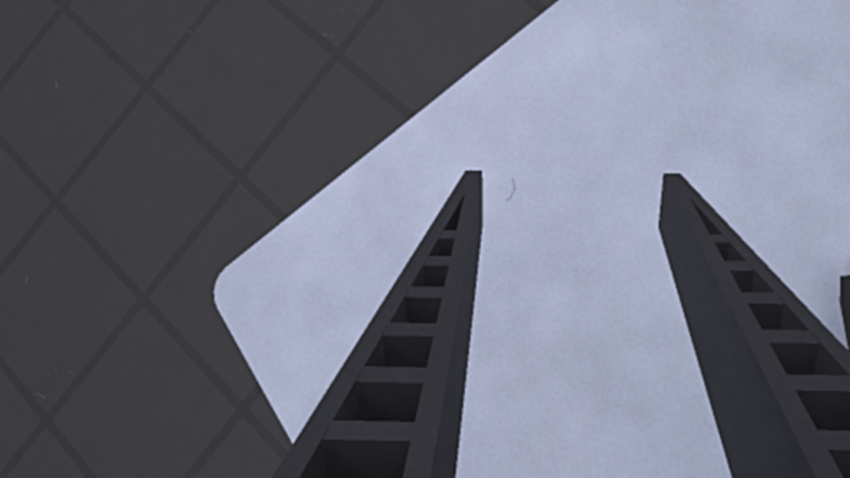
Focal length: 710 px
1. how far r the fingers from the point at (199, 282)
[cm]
About 15.6 cm
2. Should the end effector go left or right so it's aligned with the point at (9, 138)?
Left
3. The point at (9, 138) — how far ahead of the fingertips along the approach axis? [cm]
About 11.5 cm
